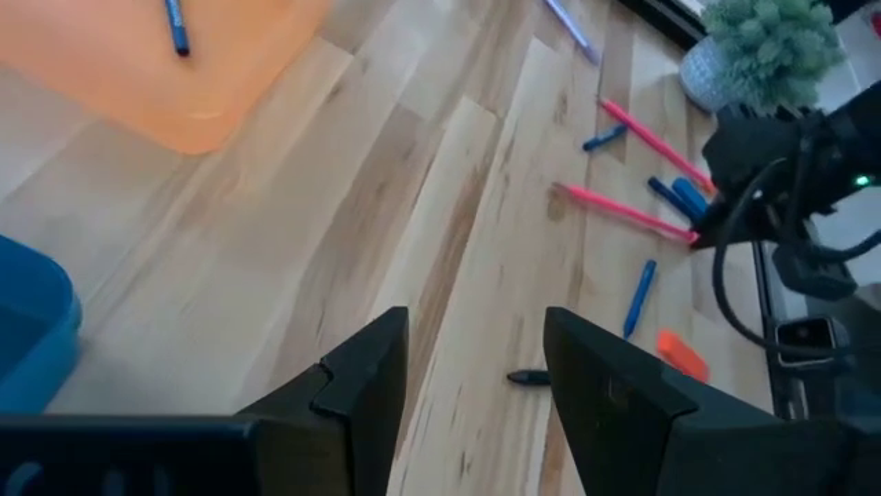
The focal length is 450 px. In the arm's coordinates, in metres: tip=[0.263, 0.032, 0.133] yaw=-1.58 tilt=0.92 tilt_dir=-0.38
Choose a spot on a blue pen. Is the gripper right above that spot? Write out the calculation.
Blue pen: at (640, 295)
Spot straight below the gripper: (339, 415)
Gap right in the image: about 0.237 m
Gap up in the image: about 0.106 m
Image right, in the arm's axes = (cos(yaw), sin(yaw)) = (cos(-1.58), sin(-1.58)) = (-0.009, -1.000)
Image up, in the arm's axes = (-sin(yaw), cos(yaw)) = (1.000, -0.009)
Move = gap right * image right + gap up * image up = 0.237 * (-0.009, -1.000) + 0.106 * (1.000, -0.009) = (0.104, -0.238) m
Target = tip + move = (0.263, 0.032) + (0.104, -0.238) = (0.367, -0.206) m
Length of the move = sqrt(0.104^2 + (-0.238)^2) = 0.260 m
Lined up (within 0.02 m)? 0.260 >= 0.02, so no
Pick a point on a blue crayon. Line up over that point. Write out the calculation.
Blue crayon: at (655, 185)
Spot straight below the gripper: (339, 415)
Gap right in the image: about 0.292 m
Gap up in the image: about 0.235 m
Image right, in the arm's axes = (cos(yaw), sin(yaw)) = (cos(-1.58), sin(-1.58)) = (-0.009, -1.000)
Image up, in the arm's axes = (-sin(yaw), cos(yaw)) = (1.000, -0.009)
Move = gap right * image right + gap up * image up = 0.292 * (-0.009, -1.000) + 0.235 * (1.000, -0.009) = (0.232, -0.294) m
Target = tip + move = (0.263, 0.032) + (0.232, -0.294) = (0.495, -0.262) m
Length of the move = sqrt(0.232^2 + (-0.294)^2) = 0.375 m
Lined up before the move (within 0.02 m)? 0.375 >= 0.02, so no
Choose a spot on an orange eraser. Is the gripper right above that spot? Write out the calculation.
Orange eraser: at (675, 350)
Spot straight below the gripper: (339, 415)
Gap right in the image: about 0.262 m
Gap up in the image: about 0.063 m
Image right, in the arm's axes = (cos(yaw), sin(yaw)) = (cos(-1.58), sin(-1.58)) = (-0.009, -1.000)
Image up, in the arm's axes = (-sin(yaw), cos(yaw)) = (1.000, -0.009)
Move = gap right * image right + gap up * image up = 0.262 * (-0.009, -1.000) + 0.063 * (1.000, -0.009) = (0.061, -0.263) m
Target = tip + move = (0.263, 0.032) + (0.061, -0.263) = (0.324, -0.231) m
Length of the move = sqrt(0.061^2 + (-0.263)^2) = 0.270 m
Lined up (within 0.02 m)? 0.270 >= 0.02, so no
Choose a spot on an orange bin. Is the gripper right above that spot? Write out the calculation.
Orange bin: at (87, 46)
Spot straight below the gripper: (339, 415)
Gap right in the image: about -0.168 m
Gap up in the image: about 0.189 m
Image right, in the arm's axes = (cos(yaw), sin(yaw)) = (cos(-1.58), sin(-1.58)) = (-0.009, -1.000)
Image up, in the arm's axes = (-sin(yaw), cos(yaw)) = (1.000, -0.009)
Move = gap right * image right + gap up * image up = -0.168 * (-0.009, -1.000) + 0.189 * (1.000, -0.009) = (0.191, 0.166) m
Target = tip + move = (0.263, 0.032) + (0.191, 0.166) = (0.454, 0.198) m
Length of the move = sqrt(0.191^2 + 0.166^2) = 0.253 m
Lined up (within 0.02 m)? 0.253 >= 0.02, so no
